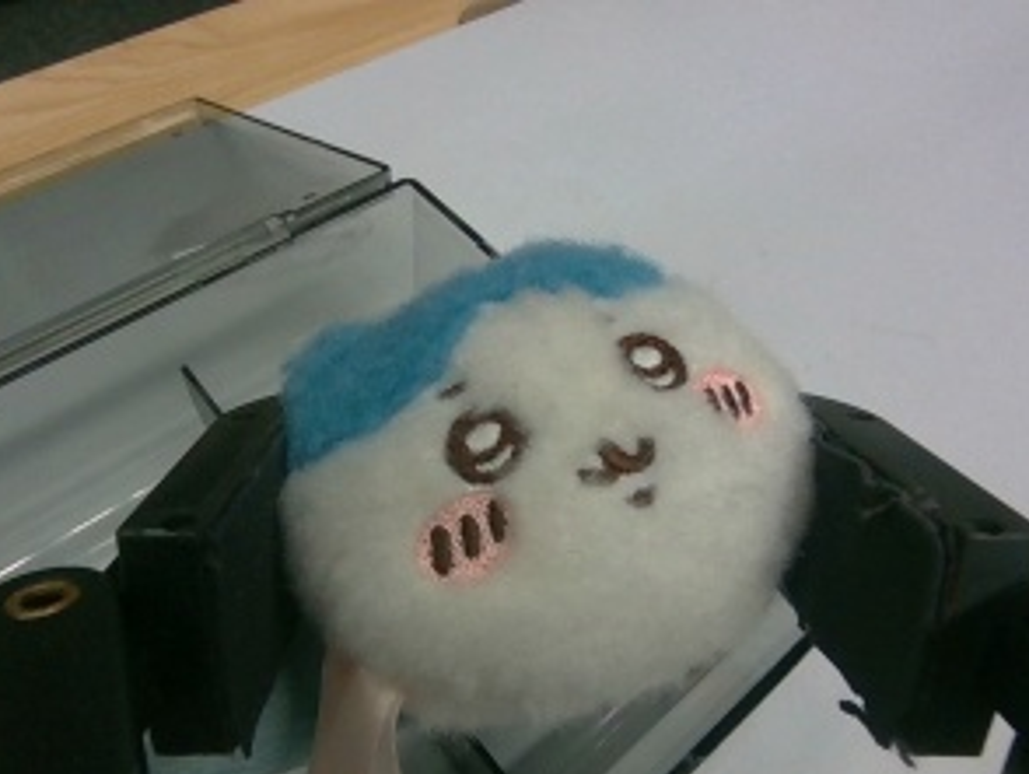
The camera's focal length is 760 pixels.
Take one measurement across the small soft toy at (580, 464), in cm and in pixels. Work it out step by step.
Real size ≈ 5.2 cm
Opposite edges: (310, 608), (774, 362)
Size in pixels = √((774 − 310)² + (608 − 362)²) = 525 px
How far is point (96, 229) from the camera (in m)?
0.219
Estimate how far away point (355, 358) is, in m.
0.077
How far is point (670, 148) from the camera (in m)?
0.256
